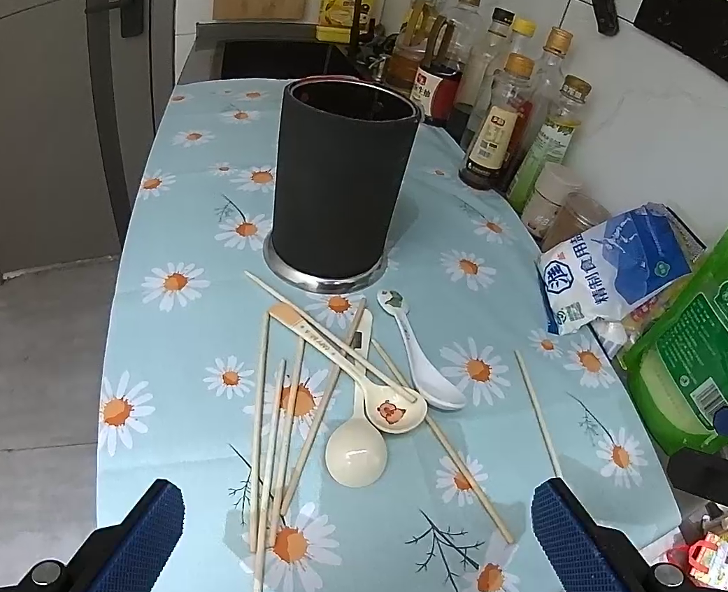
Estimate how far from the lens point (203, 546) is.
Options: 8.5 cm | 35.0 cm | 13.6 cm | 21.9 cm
21.9 cm
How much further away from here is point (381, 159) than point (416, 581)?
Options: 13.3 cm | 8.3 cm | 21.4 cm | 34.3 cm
8.3 cm
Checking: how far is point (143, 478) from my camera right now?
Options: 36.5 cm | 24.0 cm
24.0 cm
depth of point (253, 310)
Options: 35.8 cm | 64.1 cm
35.8 cm
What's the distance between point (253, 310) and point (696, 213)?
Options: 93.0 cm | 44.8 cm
44.8 cm
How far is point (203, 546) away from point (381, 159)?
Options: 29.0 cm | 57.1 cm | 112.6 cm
29.0 cm
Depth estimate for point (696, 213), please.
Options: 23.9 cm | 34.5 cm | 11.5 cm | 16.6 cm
34.5 cm
